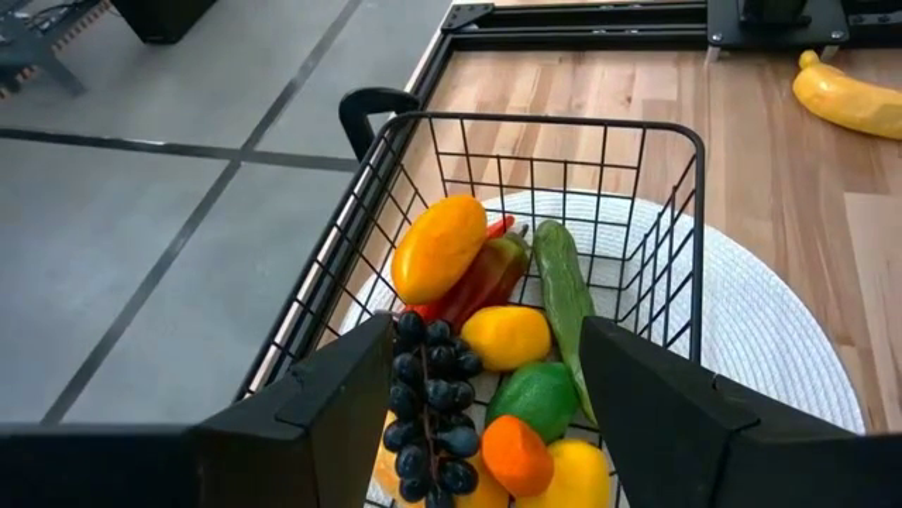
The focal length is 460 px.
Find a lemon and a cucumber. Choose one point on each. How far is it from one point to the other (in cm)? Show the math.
Lemon: pixel (503, 336), depth ≈ 31.3 cm
Cucumber: pixel (565, 305), depth ≈ 33.0 cm
Difference across the image ≈ 5.1 cm
Depth difference = 33.0 − 31.3 = 1.7 cm
Distance = √(difference across the image² + depth difference²) = √(5.1² + 1.7²) = 5.4 cm
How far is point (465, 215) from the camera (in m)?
0.351
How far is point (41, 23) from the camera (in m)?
2.725
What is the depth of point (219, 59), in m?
2.559
